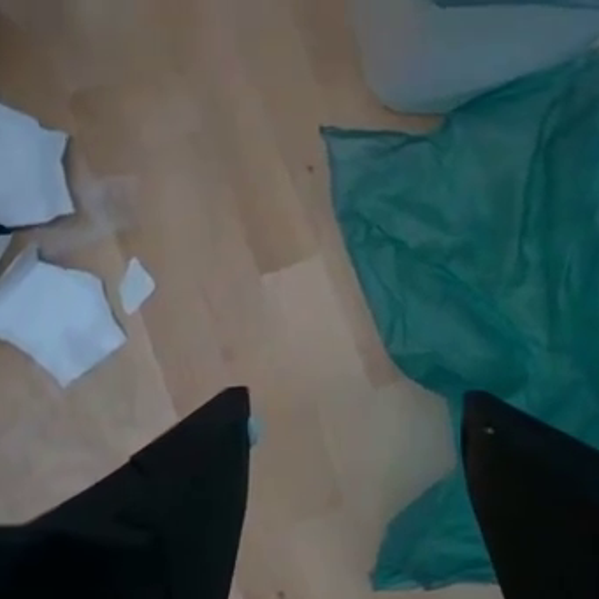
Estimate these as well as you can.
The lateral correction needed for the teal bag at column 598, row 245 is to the right.
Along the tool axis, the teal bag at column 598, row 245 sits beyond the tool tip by 25 centimetres.
